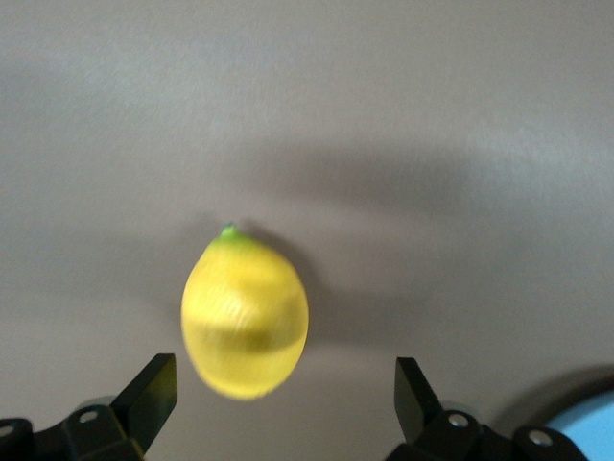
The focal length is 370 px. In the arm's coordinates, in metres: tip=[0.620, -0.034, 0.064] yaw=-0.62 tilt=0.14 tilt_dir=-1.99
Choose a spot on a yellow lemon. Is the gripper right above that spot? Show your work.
Yellow lemon: pixel (245, 317)
Spot straight below the gripper: (288, 350)
Gap right in the picture ≈ -0.019 m
Gap up in the picture ≈ 0.021 m
Picture right, in the arm's axes = (cos(yaw), sin(yaw)) = (cos(-0.62), sin(-0.62)) = (0.814, -0.581)
Picture up, in the arm's axes = (-sin(yaw), cos(yaw)) = (0.581, 0.814)
Move = gap right × picture right + gap up × picture up = -0.019 × (0.814, -0.581) + 0.021 × (0.581, 0.814) = (-0.003, 0.028) m
Goal = tip + move = (0.620, -0.034) + (-0.003, 0.028) = (0.617, -0.006) m
Distance to move = √((-0.003)² + 0.028²) = 0.028 m
Lined up (within 0.02 m)? 0.028 ≥ 0.02, so no
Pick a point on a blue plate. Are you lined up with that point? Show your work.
Blue plate: pixel (590, 431)
Spot straight below the gripper: (288, 350)
Gap right in the picture ≈ 0.202 m
Gap up in the picture ≈ -0.094 m
Picture right, in the arm's axes = (cos(yaw), sin(yaw)) = (cos(-0.62), sin(-0.62)) = (0.814, -0.581)
Picture up, in the arm's axes = (-sin(yaw), cos(yaw)) = (0.581, 0.814)
Move = gap right × picture right + gap up × picture up = 0.202 × (0.814, -0.581) + (-0.094) × (0.581, 0.814) = (0.110, -0.194) m
Goal = tip + move = (0.620, -0.034) + (0.110, -0.194) = (0.730, -0.228) m
Distance to move = √(0.110² + (-0.194)²) = 0.223 m
Lined up (within 0.02 m)? 0.223 ≥ 0.02, so no
